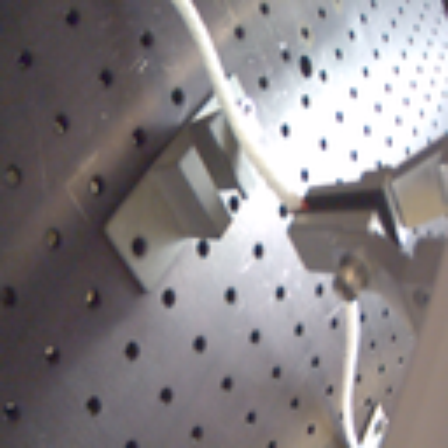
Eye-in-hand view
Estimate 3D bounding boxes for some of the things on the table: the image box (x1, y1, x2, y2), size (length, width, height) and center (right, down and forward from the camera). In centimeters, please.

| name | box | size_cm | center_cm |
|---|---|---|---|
| gray metal bracket | [105, 98, 256, 290] | [7.0, 3.0, 2.9] | [-1.3, -1.2, 15.3] |

